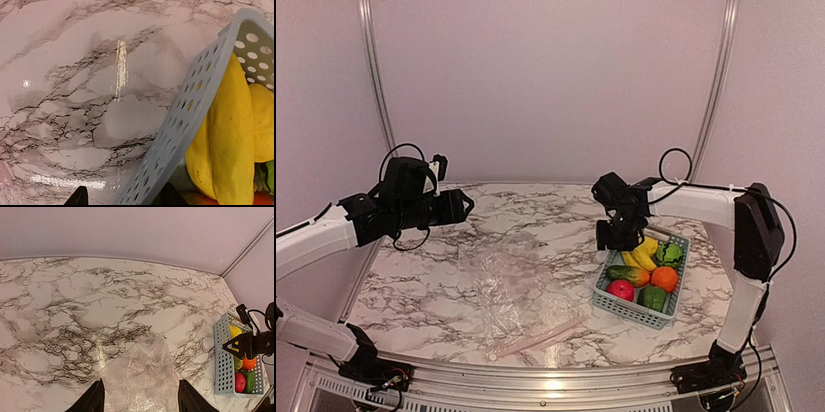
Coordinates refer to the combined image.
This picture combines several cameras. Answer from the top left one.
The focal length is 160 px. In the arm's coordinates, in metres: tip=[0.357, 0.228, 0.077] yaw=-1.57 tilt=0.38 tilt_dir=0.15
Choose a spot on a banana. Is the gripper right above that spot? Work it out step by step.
Banana: at (231, 140)
Where the gripper would land: (125, 156)
Offset right in the picture ≈ 0.072 m
Offset up in the picture ≈ 0.032 m
Picture right, in the arm's axes = (cos(yaw), sin(yaw)) = (cos(-1.57), sin(-1.57)) = (0.001, -1.000)
Picture up, in the arm's axes = (-sin(yaw), cos(yaw)) = (1.000, 0.001)
Move = offset right × picture right + offset up × picture up = 0.072 × (0.001, -1.000) + 0.032 × (1.000, 0.001) = (0.032, -0.072) m
Target = tip + move = (0.357, 0.228) + (0.032, -0.072) = (0.389, 0.156) m
Length of the move = √(0.032² + (-0.072)²) = 0.079 m
Lined up (within 0.02 m)? 0.079 ≥ 0.02, so no
